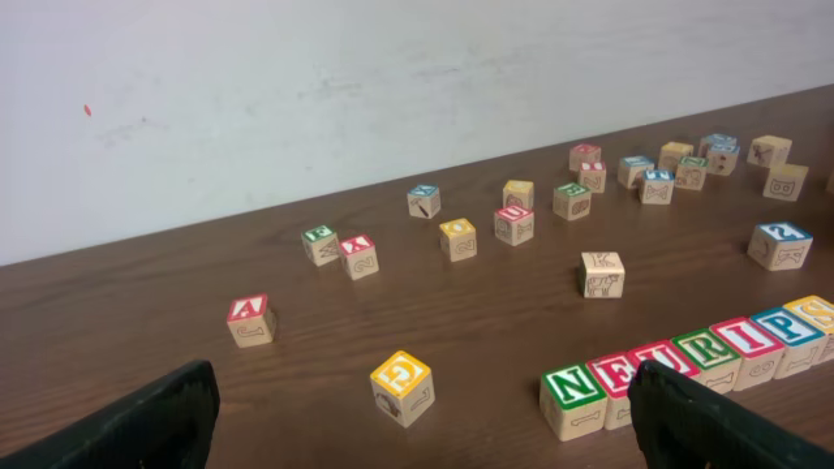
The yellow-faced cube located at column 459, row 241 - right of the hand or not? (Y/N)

Y

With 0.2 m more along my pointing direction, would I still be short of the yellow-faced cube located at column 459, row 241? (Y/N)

Y

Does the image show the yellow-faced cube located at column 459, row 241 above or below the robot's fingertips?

above

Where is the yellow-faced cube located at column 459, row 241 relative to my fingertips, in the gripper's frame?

right 0.039 m; down 0.120 m; forward 0.306 m

